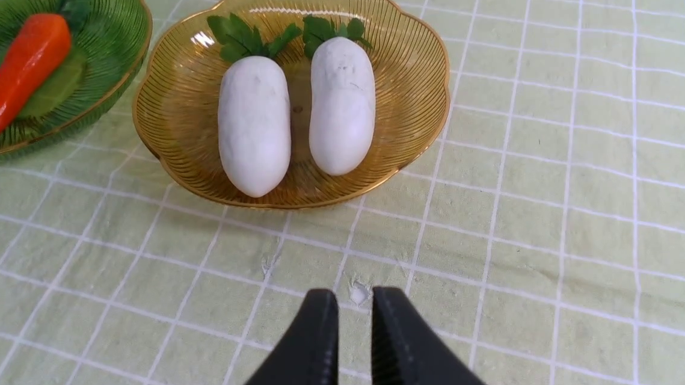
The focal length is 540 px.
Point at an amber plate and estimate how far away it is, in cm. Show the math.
Location: (177, 95)
Endpoints: (137, 95), (450, 95)
Span in pixels = 450 − 137 = 313 px
True span ≈ 24.4 cm
Depth = focal length × true span ÷ span in pixels = 540 × 24.4 ÷ 313 = 42.1 cm
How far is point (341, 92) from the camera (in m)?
0.39
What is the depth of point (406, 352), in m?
0.09
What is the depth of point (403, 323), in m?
0.10
